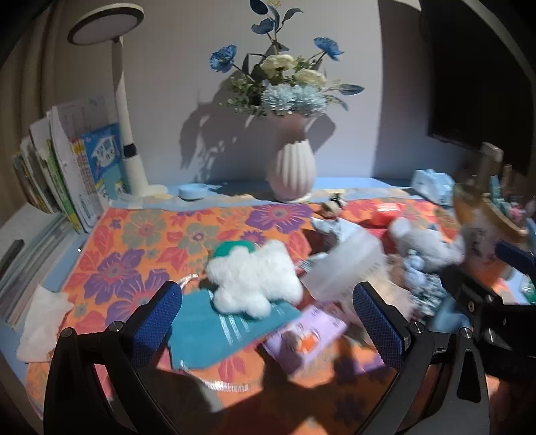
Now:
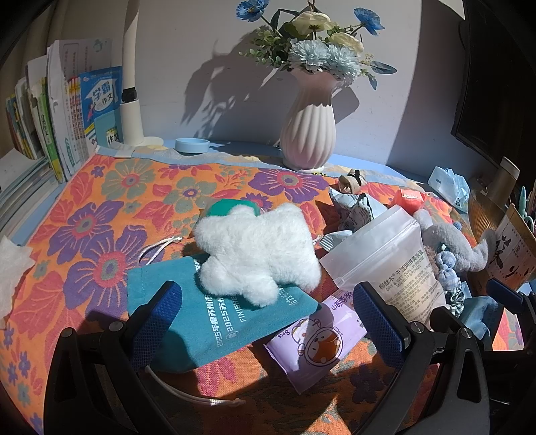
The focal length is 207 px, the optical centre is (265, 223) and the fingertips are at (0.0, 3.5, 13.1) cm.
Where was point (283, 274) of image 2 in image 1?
[272, 294]
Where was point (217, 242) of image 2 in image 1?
[223, 277]
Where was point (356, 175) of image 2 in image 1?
[337, 198]
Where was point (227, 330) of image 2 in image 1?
[237, 336]
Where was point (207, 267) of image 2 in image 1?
[218, 295]
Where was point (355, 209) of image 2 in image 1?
[330, 234]
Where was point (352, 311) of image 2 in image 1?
[329, 316]
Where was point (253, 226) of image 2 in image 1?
[247, 262]
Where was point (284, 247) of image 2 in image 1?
[271, 274]
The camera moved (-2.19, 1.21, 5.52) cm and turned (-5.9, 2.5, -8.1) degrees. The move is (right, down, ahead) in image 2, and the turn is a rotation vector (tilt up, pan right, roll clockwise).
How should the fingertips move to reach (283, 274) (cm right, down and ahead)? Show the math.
Same point in image 1: (272, 294)
Lens distortion: small
With the camera's turn undone = (272, 294) rotated by (5.9, -2.5, 8.1) degrees = (255, 271)
Parallax in x = 255 - 283 = -28 px
Pixels from centre = 255 - 265 = -10 px
Depth = (focal length * move right - pixels from centre * move ahead) / parallax = (207 * (-2.19) - (-10) * 5.52) / (-28) = (-453.33 - (-55.2)) / (-28) = -398.13 / (-28) = 14.2 cm
Right of the camera = (x - centre x) * depth / focal length = (283 - 265) * 14.2 / 207 = 1.2 cm
Down from the camera = (y - centre y) * depth / focal length = (274 - 223) * 14.2 / 207 = 3.5 cm
From the fingertips = (right, down, depth) - fingertips = (1.2, 3.5, 14.2) - (0.0, 3.5, 13.1) = (1.2, 0.0, 1.1) cm
Would closing now pinch that exact spot? maybe
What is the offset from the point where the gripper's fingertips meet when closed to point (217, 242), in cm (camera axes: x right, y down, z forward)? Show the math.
Same point in image 1: (223, 277)
Lens distortion: small
With the camera's turn undone = (223, 277) rotated by (5.9, -2.5, 8.1) degrees = (209, 248)
Parallax in x = 209 - 217 = -8 px, too small to triangulate
Estimated depth ≈ 13.8 cm
Right of the camera = (x - centre x) * depth / focal length = (217 - 265) * 13.8 / 207 = -3.2 cm
Down from the camera = (y - centre y) * depth / focal length = (242 - 223) * 13.8 / 207 = 1.3 cm
From the fingertips = (right, down, depth) - fingertips = (-3.2, 1.3, 13.8) - (0.0, 3.5, 13.1) = (-3.2, -2.2, 0.7) cm
Would closing now pinch that exact spot? no
